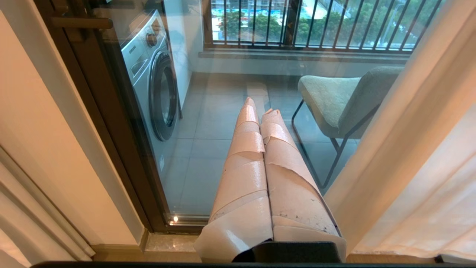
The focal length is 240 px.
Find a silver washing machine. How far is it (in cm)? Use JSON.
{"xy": [146, 52], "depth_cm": 59.4}
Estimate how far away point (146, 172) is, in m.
0.839
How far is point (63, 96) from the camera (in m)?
0.556
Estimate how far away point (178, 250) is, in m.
1.092
